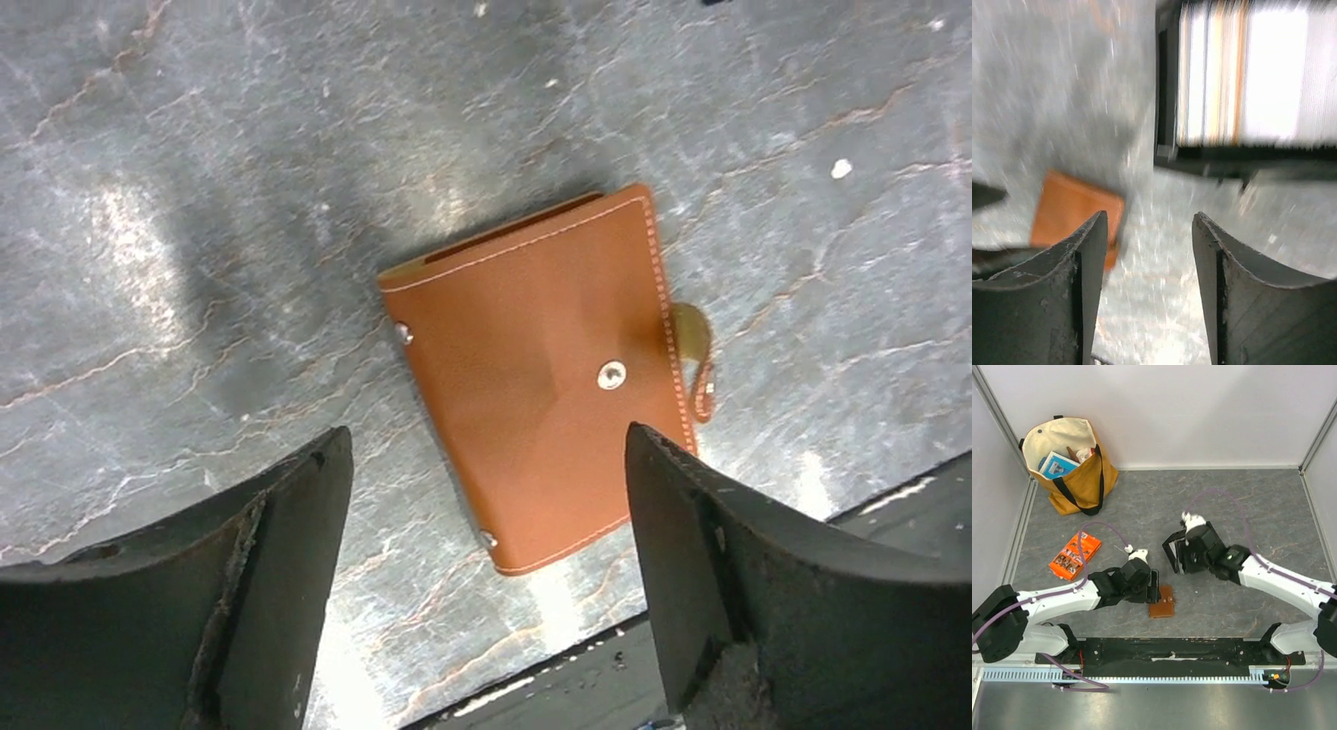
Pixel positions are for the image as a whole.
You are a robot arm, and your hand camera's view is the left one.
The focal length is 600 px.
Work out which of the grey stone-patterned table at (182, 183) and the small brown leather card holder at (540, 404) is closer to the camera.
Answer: The grey stone-patterned table.
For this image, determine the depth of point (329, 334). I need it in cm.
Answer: About 16.3 centimetres.
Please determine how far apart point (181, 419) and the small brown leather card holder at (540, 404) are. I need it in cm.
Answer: About 9.8 centimetres.
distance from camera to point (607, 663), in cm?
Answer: About 24.0 centimetres.
